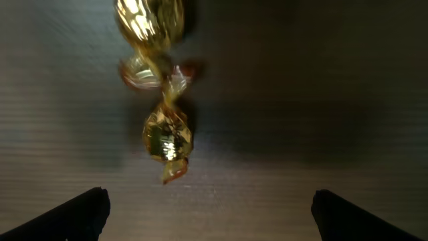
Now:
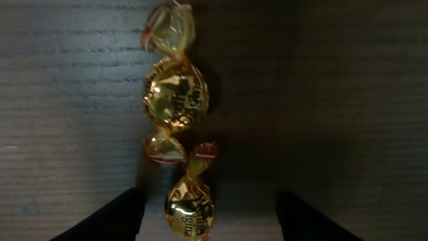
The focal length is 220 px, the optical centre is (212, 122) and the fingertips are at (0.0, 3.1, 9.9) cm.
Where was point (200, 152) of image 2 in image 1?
[176, 73]
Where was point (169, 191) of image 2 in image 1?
[146, 117]
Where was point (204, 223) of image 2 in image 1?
[180, 148]
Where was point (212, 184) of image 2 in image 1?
[191, 114]
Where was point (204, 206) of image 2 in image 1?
[180, 131]
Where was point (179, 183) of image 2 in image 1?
[156, 108]
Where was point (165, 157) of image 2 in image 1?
[141, 80]
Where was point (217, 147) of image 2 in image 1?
[193, 68]
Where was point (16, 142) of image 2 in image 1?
out of view
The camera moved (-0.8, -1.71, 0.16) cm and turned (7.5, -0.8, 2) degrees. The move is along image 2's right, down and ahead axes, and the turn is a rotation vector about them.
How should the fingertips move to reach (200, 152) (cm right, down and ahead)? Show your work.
Match in image 1: (176, 73)
Lens distortion: small
Corrected for the turn = (176, 73) rotated by (-7.5, 0.8, -2) degrees = (179, 104)
Parallax in y = 104 − 152 = -48 px
Pixels from centre = 104 − 122 = -18 px
Depth = (focal length × move down − pixels from centre × move ahead) / parallax = (220 × (-1.71) − (-18) × 0.16) / (-48) = (-376.2 − (-2.88)) / (-48) = -373.32 / (-48) = 7.8 cm
Right of the camera = (x − centre x) × depth / focal length = (200 − 212) × 7.8 / 220 = -0.4 cm
Down from the camera = (y − centre y) × depth / focal length = (152 − 122) × 7.8 / 220 = 1.1 cm
Offset = (right, down, depth) − fingertips = (-0.4, 1.1, 7.8) − (0.0, 3.1, 9.9) = (-0.4, -2.0, -2.1) cm
Would the fingertips close on that exact spot? no
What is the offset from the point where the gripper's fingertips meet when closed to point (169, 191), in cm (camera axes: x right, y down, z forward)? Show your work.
Match in image 1: (146, 117)
Lens distortion: small
Corrected for the turn = (146, 117) rotated by (-7.5, 0.8, -2) degrees = (149, 148)
Parallax in y = 148 − 191 = -43 px
Pixels from centre = 148 − 122 = 26 px
Depth = (focal length × move down − pixels from centre × move ahead) / parallax = (220 × (-1.71) − 26 × 0.16) / (-43) = (-376.2 − 4.16) / (-43) = -380.36 / (-43) = 8.8 cm
Right of the camera = (x − centre x) × depth / focal length = (169 − 212) × 8.8 / 220 = -1.7 cm
Down from the camera = (y − centre y) × depth / focal length = (191 − 122) × 8.8 / 220 = 2.8 cm
Offset = (right, down, depth) − fingertips = (-1.7, 2.8, 8.8) − (0.0, 3.1, 9.9) = (-1.7, -0.3, -1.1) cm
Would the fingertips close on that exact spot? yes
